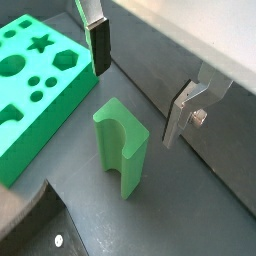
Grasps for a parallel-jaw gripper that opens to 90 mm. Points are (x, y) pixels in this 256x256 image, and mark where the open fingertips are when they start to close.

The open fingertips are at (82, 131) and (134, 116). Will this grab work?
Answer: Yes

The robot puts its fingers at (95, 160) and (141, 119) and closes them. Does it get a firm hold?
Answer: Yes

